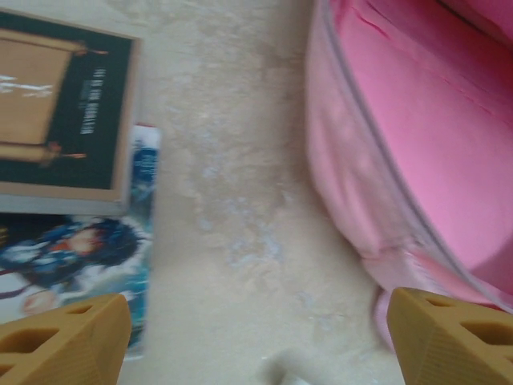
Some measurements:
Prompt: If the picture were flipped upside down, would the cartoon-covered book located at (88, 249) be above the tan-covered book located at (64, 104)?
Response: yes

Prompt: If a grasp were aimed at the exact centre of this view, on which side of the gripper would the cartoon-covered book located at (88, 249) be, right or left?
Response: left

